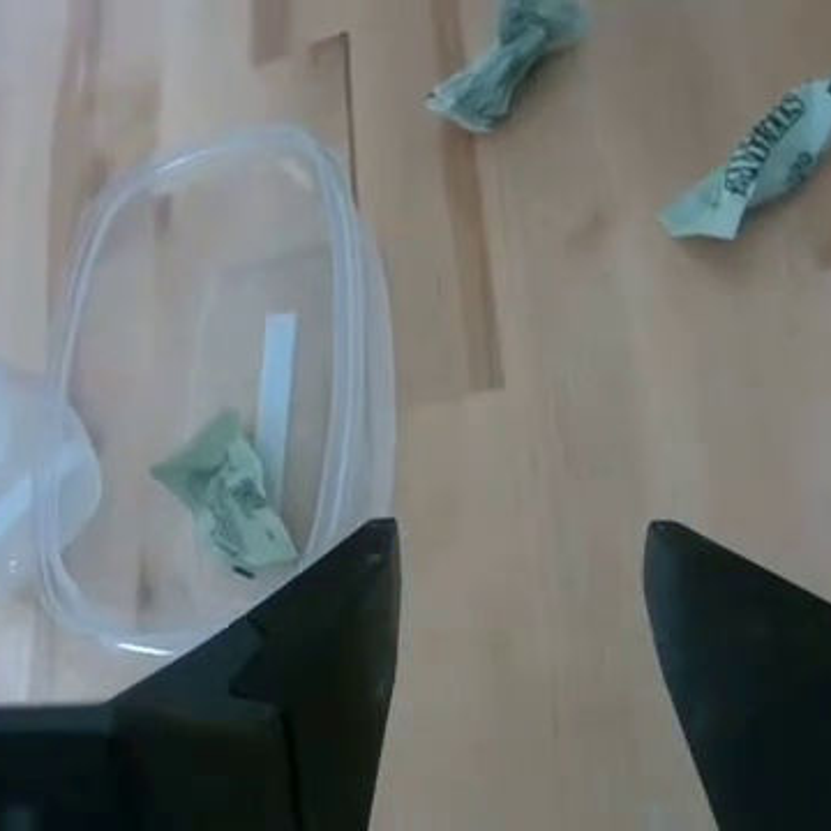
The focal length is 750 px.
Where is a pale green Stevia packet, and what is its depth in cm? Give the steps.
Pixel: (790, 139)
Edges: (746, 138), (794, 189)
Size in the image = √((794 − 746)² + (189 − 138)²) = 70 px
Actual size ≈ 1.9 cm
Depth = focal length × actual size / size in the image = 750 × 1.9 / 70 = 20.4 cm
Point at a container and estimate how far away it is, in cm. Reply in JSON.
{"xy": [227, 301], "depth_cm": 26.3}
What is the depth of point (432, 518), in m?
0.213
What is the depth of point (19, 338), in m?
0.296
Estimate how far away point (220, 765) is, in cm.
4.6
